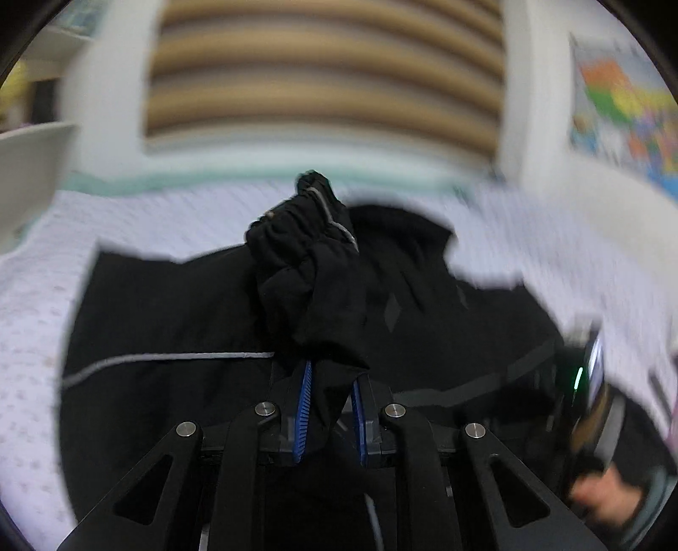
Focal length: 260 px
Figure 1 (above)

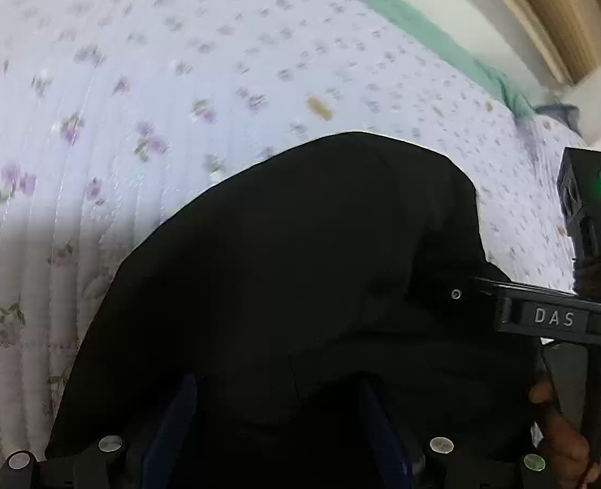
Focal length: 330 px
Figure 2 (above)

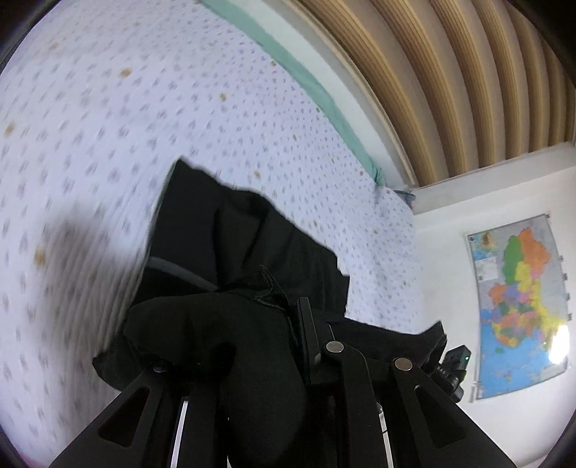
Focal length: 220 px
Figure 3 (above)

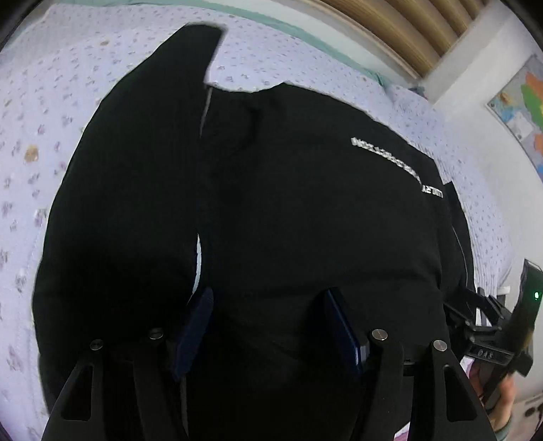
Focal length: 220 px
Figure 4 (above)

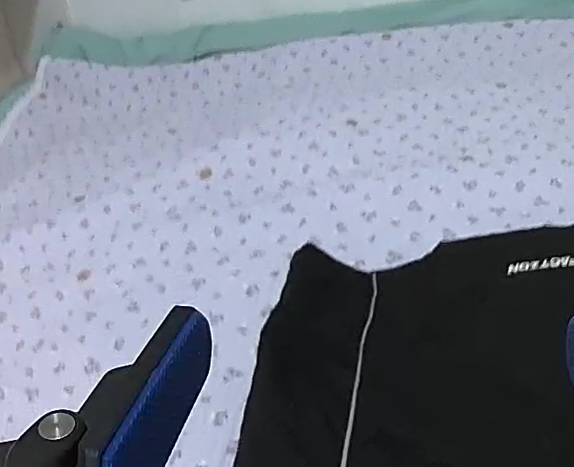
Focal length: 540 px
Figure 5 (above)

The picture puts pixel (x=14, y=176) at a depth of 89.7 centimetres.
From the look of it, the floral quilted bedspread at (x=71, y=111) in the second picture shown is 11.6 centimetres from the camera.
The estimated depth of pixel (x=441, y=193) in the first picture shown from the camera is 82.9 centimetres.
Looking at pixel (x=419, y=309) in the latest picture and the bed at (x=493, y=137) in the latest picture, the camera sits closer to pixel (x=419, y=309) in the latest picture.
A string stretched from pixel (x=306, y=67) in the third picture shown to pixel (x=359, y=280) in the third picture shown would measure 77.7 centimetres.
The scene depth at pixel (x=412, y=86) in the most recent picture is 84.7 centimetres.
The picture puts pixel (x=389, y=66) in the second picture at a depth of 32.1 centimetres.
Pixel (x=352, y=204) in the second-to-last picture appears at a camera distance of 13.2 centimetres.
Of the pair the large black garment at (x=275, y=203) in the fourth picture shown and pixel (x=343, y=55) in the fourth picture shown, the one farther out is pixel (x=343, y=55) in the fourth picture shown.
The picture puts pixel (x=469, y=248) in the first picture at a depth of 52.5 centimetres.
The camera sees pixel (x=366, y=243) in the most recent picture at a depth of 57.2 centimetres.
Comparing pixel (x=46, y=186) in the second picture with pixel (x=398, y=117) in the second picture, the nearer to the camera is pixel (x=46, y=186) in the second picture.
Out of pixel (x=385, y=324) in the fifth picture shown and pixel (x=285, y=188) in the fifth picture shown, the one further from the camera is pixel (x=285, y=188) in the fifth picture shown.
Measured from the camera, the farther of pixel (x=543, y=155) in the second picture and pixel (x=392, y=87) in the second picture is pixel (x=543, y=155) in the second picture.
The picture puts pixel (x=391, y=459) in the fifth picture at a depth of 29.2 centimetres.
